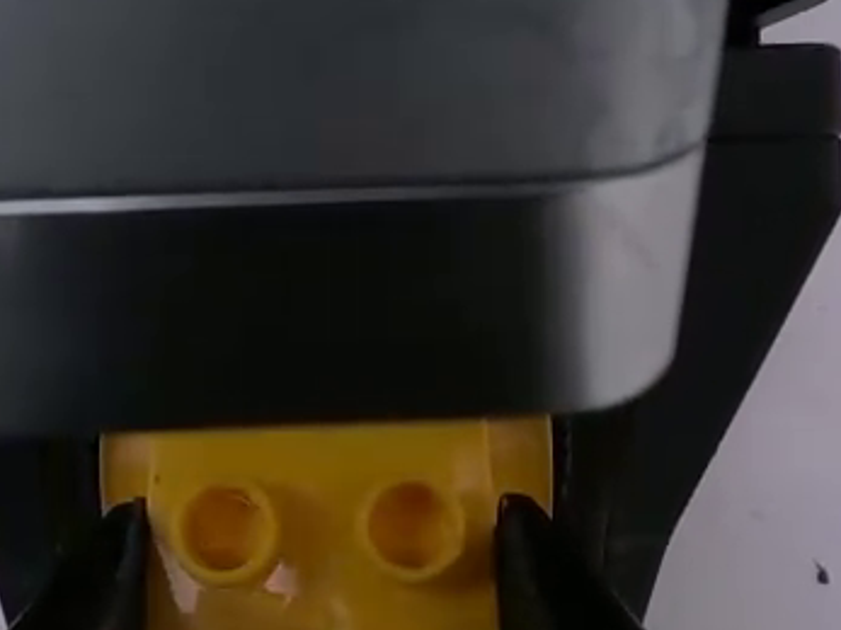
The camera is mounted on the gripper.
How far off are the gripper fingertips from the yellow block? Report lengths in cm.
1.2cm
